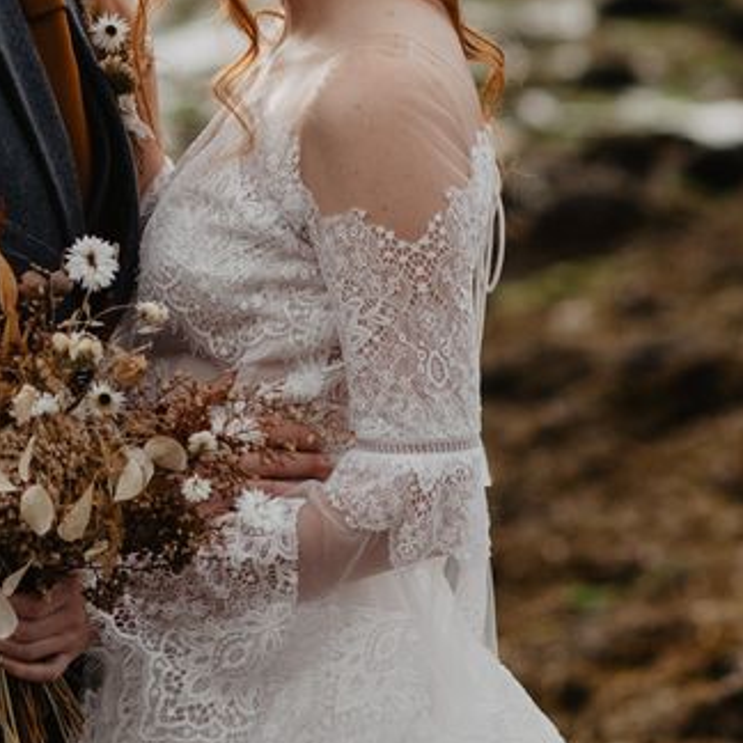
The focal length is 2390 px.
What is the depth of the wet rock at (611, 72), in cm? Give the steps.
Edges: (575, 82), (636, 69)
Actual size ≈ 35.9 cm
Size in pixels = sqrt((636 - 575)^2 + (82 - 69)^2) = 62 px
Distance = focal length * actual size / size in pixels = 2390 * 35.9 / 62 = 1383.9 cm
